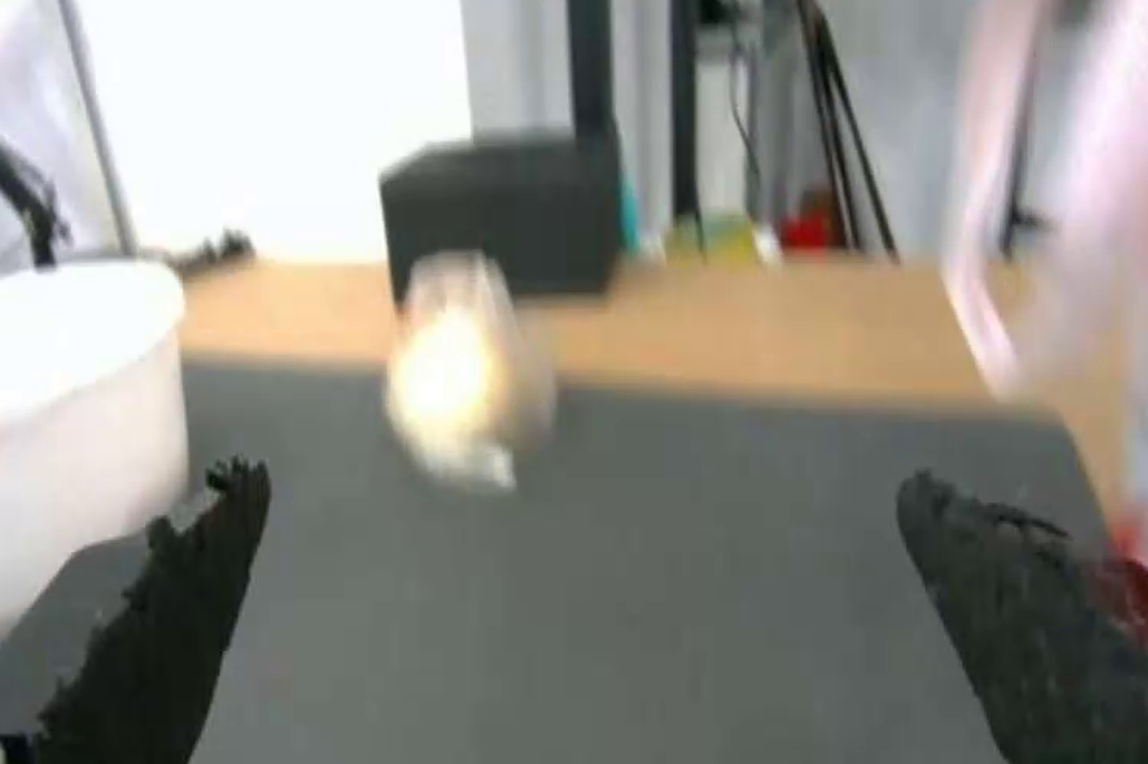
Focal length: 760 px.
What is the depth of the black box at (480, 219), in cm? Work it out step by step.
True size ≈ 20.8 cm
Opposite edges: (386, 225), (619, 211)
Apparent size = √((619 − 386)² + (225 − 211)²) = 233 px
Distance from the camera = focal length × true size ÷ apparent size = 760 × 20.8 ÷ 233 = 67.8 cm
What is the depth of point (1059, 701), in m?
0.088
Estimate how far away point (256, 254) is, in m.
0.938
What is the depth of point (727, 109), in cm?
176.9
